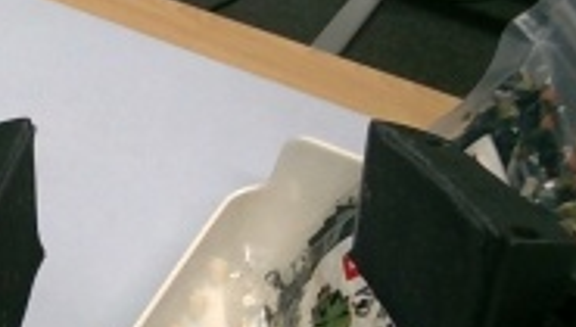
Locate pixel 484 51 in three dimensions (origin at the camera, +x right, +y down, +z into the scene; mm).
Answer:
(454, -270, 1749)

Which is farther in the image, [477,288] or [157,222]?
[157,222]

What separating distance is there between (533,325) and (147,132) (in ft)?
1.312

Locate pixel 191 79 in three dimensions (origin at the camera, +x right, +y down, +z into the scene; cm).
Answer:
(-7.3, -6.3, 50.4)

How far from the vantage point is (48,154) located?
0.427 metres

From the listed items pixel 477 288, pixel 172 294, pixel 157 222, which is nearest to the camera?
pixel 477 288

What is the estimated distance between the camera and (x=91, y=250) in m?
0.385

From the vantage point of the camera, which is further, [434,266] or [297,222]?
[297,222]

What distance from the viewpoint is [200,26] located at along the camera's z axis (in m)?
0.583

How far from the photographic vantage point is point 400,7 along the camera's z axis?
1.819 meters

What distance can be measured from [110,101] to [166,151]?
6.2 centimetres

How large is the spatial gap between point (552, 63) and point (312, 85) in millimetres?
292

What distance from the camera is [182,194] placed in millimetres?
428

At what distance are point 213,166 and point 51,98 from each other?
0.423ft

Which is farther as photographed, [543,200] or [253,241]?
[253,241]

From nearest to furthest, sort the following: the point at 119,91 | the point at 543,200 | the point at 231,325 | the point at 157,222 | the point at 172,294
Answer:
the point at 543,200 → the point at 172,294 → the point at 231,325 → the point at 157,222 → the point at 119,91

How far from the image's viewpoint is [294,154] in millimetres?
354

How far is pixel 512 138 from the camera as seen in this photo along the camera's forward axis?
10.60 inches

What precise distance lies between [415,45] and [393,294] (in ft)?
5.477

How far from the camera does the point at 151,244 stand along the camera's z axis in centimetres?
39.7

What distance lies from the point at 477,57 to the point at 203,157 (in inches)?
54.49

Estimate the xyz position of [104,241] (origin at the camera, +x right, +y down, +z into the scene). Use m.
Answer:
(-0.109, 0.047, 0.391)

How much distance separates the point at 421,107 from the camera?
1.827 feet
